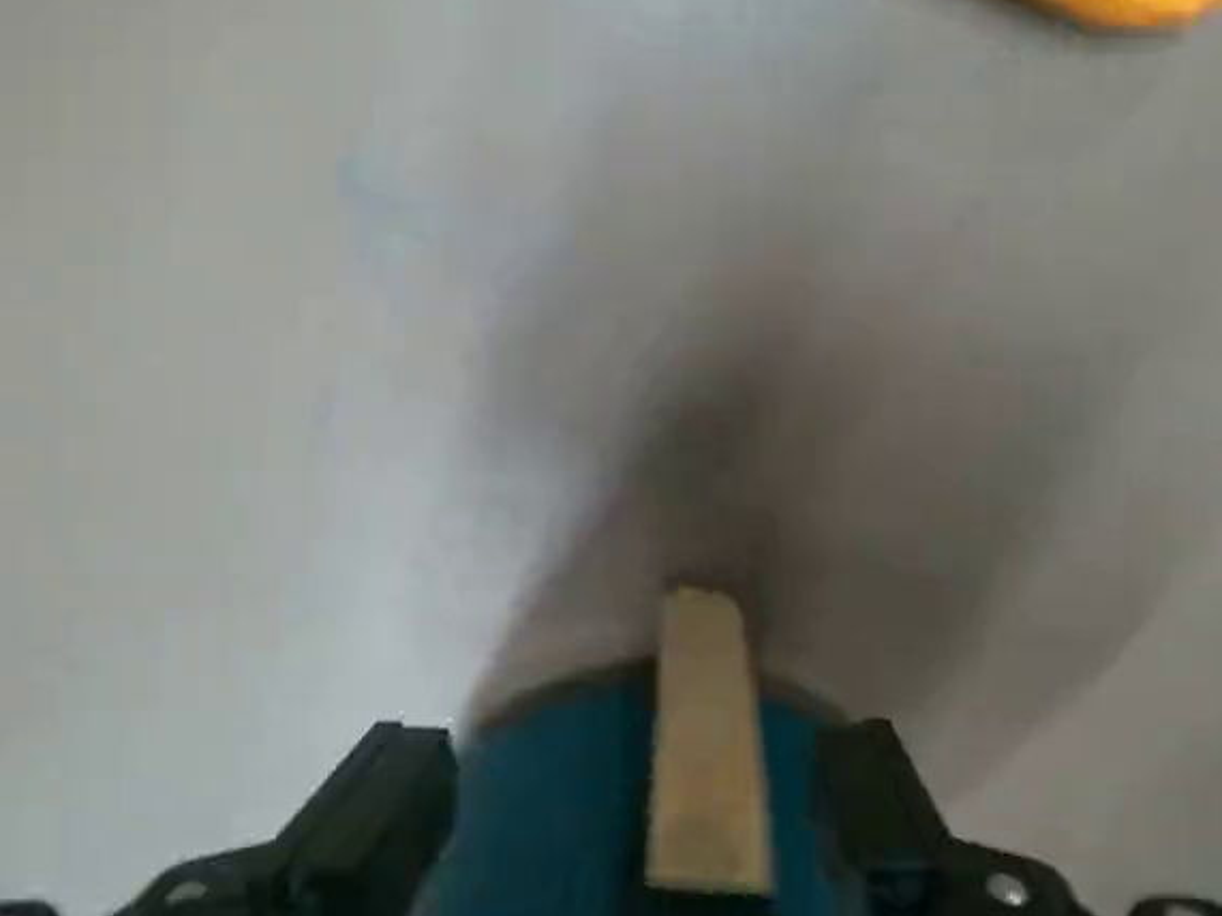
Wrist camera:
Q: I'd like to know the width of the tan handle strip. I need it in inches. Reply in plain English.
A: Best guess: 1.4 in.
